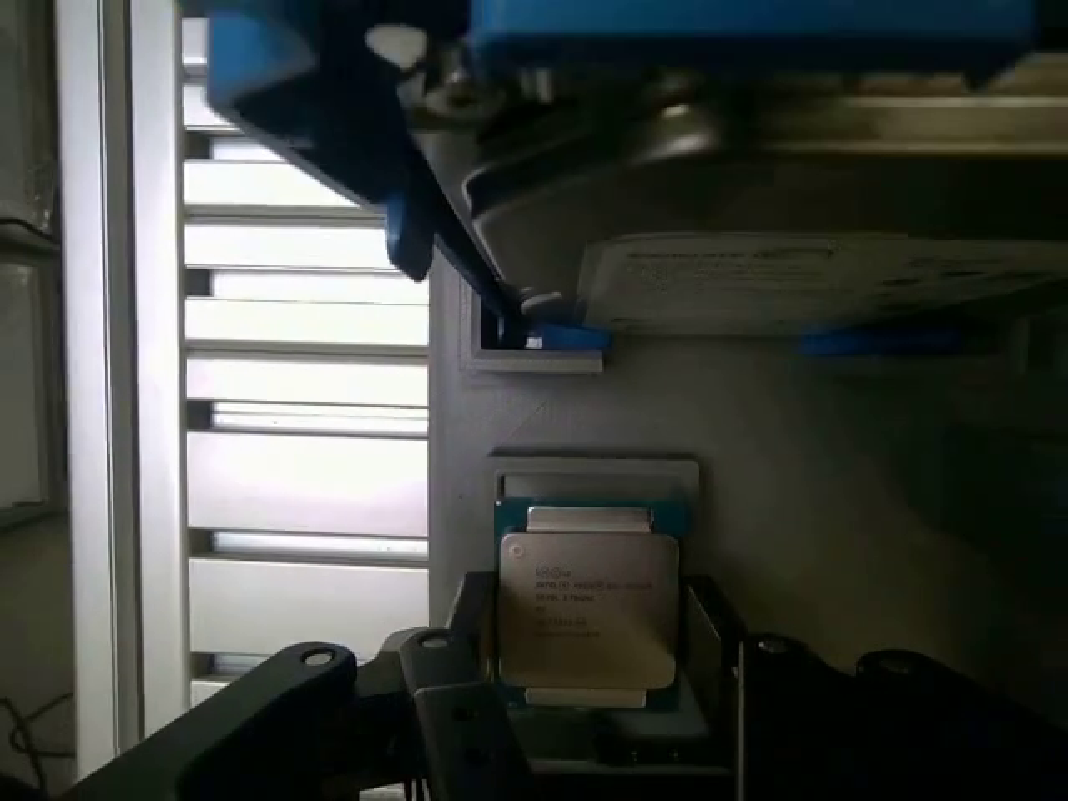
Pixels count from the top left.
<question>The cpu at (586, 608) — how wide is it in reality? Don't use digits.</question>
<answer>Four centimetres</answer>
